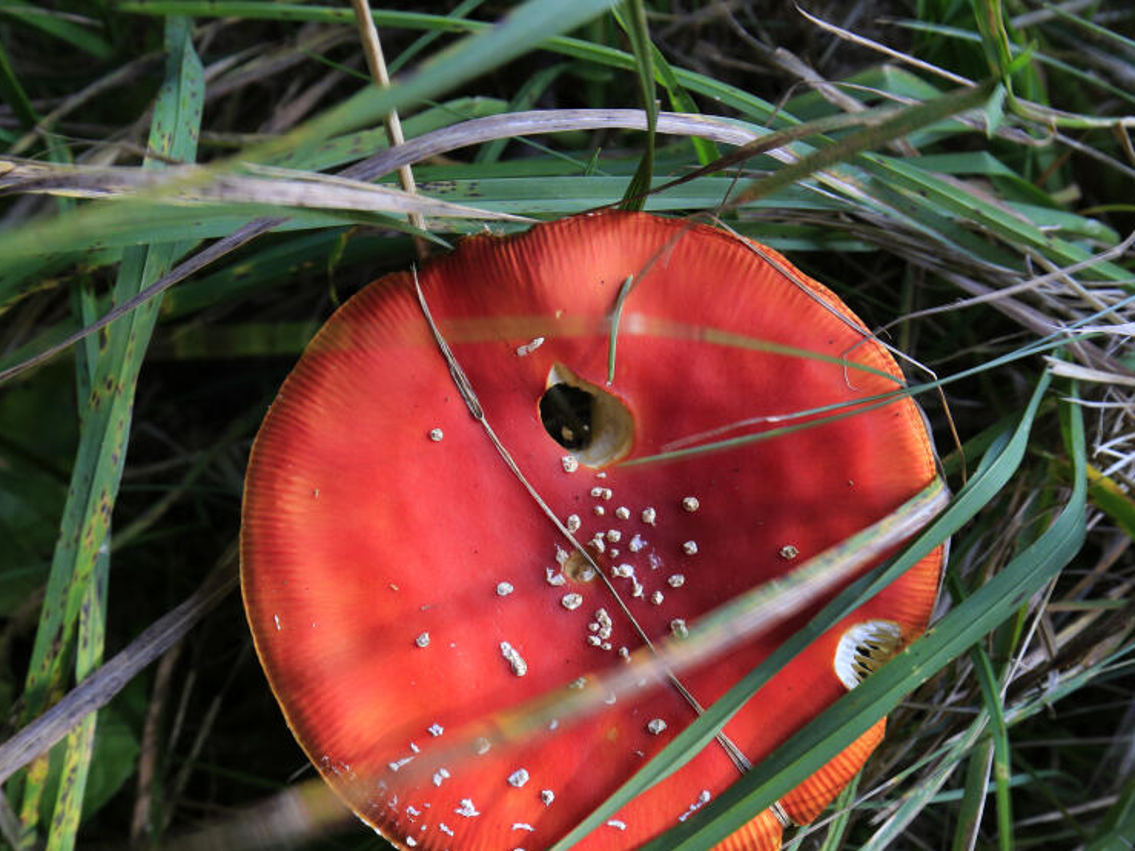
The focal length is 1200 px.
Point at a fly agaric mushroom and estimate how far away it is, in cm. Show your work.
Location: (567, 533)
Edge pixels: (321, 770), (822, 288)
Span in the image = √((822 - 321)² + (770 - 288)²) = 695 px
Actual span ≈ 11.0 cm
Distance = focal length × actual span / span in the image = 1200 × 11.0 / 695 = 19.0 cm
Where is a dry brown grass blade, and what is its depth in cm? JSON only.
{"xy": [65, 711], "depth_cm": 21.0}
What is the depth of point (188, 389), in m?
0.284
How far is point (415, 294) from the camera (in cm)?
19.1
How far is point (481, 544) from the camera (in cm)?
19.1
